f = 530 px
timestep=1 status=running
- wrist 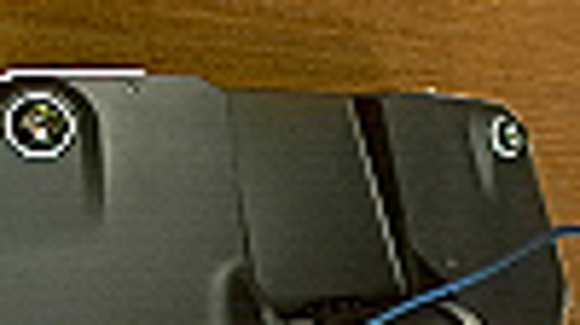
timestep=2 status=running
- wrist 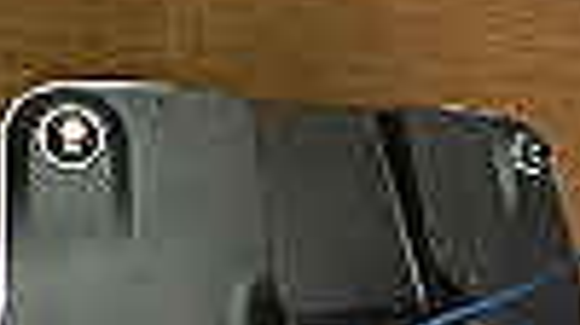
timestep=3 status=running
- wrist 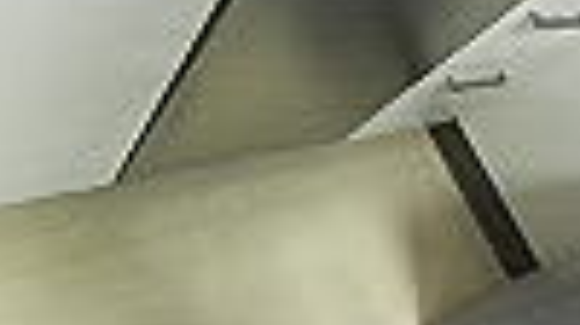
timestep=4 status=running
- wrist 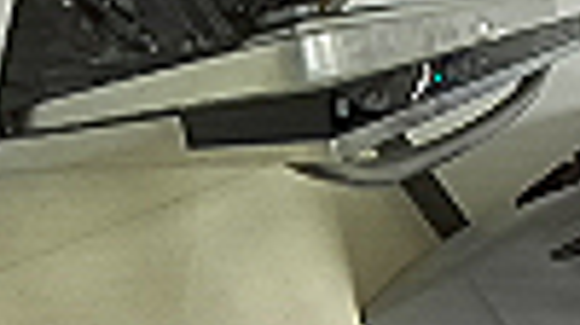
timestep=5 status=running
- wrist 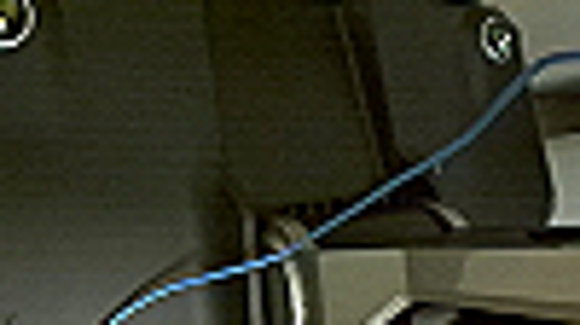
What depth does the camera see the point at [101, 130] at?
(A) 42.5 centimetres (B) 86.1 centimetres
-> A
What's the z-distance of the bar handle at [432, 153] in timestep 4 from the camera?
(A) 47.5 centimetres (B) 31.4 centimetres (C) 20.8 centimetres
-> A
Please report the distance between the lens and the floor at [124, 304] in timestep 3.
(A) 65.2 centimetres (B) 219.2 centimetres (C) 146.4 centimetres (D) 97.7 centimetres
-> D
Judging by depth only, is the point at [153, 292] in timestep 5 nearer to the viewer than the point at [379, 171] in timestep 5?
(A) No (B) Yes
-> B
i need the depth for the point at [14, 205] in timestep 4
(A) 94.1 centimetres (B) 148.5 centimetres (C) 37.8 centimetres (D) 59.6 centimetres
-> A
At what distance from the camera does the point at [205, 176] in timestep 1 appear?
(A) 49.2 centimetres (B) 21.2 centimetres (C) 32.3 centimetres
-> A
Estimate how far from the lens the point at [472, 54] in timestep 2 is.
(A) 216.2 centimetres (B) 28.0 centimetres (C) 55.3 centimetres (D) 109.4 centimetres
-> D
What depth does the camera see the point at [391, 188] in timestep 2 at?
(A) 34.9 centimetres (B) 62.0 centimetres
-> B
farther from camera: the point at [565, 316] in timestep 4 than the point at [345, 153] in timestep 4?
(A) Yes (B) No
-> A
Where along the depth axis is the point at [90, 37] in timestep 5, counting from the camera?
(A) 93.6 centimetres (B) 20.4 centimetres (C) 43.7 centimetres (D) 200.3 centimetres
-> C
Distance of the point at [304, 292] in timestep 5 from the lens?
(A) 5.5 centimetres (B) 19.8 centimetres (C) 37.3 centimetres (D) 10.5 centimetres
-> C
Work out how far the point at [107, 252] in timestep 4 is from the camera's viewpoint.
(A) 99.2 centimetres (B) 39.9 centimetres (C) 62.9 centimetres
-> A
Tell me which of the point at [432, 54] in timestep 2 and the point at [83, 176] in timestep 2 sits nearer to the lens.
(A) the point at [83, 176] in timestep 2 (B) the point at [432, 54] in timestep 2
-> A
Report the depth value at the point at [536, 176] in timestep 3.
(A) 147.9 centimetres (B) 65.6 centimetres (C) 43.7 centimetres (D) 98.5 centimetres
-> A
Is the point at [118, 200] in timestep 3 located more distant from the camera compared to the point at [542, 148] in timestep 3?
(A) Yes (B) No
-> B
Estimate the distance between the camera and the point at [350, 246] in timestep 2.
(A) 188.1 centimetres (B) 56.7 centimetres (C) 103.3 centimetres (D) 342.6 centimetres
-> B
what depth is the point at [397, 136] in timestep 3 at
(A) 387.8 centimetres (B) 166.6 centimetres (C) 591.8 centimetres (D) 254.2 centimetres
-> B
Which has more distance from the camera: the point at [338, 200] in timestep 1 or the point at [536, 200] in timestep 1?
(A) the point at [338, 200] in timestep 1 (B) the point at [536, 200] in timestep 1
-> B
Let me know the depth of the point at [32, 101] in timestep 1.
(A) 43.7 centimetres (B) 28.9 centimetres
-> A
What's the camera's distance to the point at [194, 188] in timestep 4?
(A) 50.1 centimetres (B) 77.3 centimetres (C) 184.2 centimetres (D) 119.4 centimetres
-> D
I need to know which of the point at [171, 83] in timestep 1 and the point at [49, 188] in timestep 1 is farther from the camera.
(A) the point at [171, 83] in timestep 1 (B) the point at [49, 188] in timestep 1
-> A
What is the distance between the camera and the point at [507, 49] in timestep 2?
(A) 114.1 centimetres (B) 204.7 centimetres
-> A
